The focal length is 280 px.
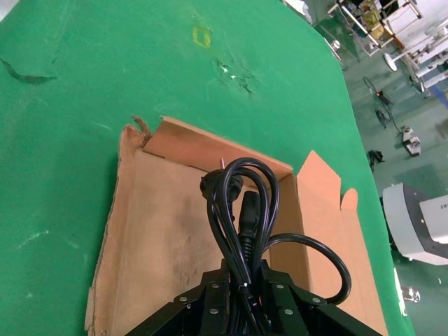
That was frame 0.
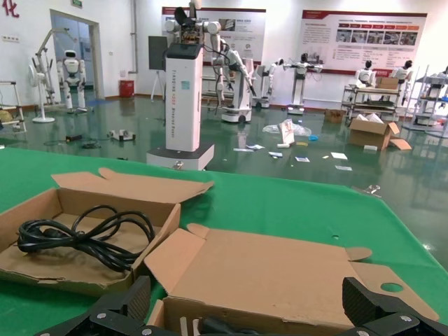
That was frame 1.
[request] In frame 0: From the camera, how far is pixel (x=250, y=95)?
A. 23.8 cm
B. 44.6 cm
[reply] B
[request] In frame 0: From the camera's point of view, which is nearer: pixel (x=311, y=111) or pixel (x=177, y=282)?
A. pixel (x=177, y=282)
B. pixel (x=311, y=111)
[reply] A
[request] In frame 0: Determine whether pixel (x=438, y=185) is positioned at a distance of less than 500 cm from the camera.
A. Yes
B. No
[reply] A
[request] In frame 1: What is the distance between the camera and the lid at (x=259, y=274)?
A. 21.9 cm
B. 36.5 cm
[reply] B
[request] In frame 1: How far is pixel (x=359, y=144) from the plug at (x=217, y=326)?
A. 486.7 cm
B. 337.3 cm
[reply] A
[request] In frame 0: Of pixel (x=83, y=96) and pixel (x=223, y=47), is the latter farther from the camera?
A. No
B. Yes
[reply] B
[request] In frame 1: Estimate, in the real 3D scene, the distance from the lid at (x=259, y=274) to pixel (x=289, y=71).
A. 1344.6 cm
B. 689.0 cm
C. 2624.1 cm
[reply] B
